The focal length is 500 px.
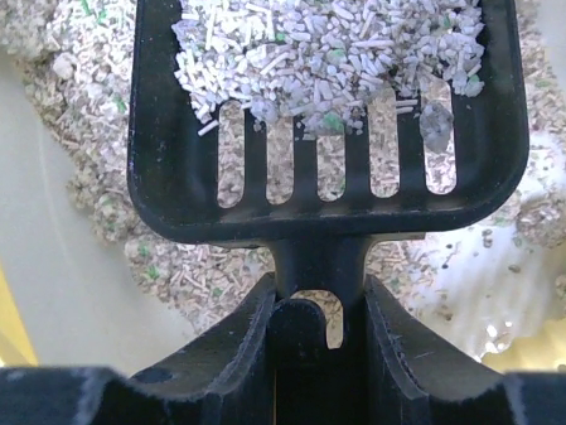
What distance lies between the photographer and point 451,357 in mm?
83

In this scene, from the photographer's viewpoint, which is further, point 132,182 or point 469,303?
point 469,303

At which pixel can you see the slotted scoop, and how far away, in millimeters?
(320, 212), 128 millimeters

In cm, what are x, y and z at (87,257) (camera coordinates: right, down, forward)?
(-9.9, 2.3, 25.8)

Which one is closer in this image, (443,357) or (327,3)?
(443,357)

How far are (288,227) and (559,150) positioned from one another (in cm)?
17.6

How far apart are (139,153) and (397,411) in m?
0.09

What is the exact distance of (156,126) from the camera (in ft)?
0.45

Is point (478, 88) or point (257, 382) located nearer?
point (257, 382)

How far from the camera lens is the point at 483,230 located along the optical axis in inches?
9.31

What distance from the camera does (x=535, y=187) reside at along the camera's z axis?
0.761 feet

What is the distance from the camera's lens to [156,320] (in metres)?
0.27

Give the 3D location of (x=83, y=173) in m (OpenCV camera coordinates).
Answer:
(-0.103, -0.020, 0.267)

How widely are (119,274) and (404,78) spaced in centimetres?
18.9

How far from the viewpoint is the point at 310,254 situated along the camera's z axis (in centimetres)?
12.3

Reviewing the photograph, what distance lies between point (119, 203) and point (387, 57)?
17.6cm

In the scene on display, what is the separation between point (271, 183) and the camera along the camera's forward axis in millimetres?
139

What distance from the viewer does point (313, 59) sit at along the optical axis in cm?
13.5
